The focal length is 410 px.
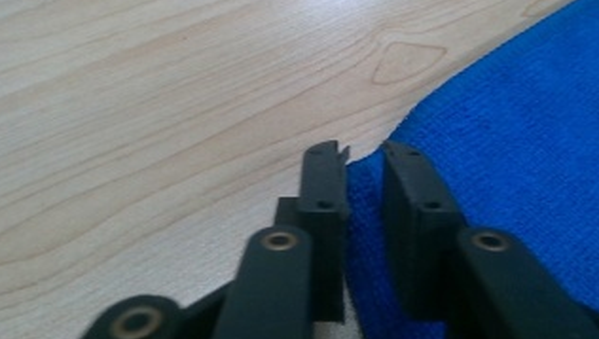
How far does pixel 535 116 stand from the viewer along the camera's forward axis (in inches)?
4.27

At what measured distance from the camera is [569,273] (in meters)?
0.088

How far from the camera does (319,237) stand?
0.075m

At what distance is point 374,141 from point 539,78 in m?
0.053

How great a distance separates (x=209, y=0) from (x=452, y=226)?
0.120m

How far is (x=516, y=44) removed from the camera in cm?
12.7

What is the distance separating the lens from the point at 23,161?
11.8cm

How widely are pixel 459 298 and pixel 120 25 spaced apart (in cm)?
13.6

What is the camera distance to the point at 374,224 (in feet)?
0.304

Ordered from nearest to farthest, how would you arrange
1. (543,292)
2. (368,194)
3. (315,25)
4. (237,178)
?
(543,292)
(368,194)
(237,178)
(315,25)

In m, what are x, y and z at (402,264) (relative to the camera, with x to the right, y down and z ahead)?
(0.020, 0.018, 0.078)

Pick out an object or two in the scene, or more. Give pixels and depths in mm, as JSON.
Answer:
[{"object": "blue cloth", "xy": [580, 163], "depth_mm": 99}]

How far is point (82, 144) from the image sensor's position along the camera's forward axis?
0.121m

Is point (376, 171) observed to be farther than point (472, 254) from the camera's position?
Yes

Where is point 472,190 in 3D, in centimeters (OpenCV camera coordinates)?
(4.2, 0.5, 9.7)

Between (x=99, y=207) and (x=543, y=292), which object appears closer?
(x=543, y=292)

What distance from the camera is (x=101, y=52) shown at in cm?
13.6
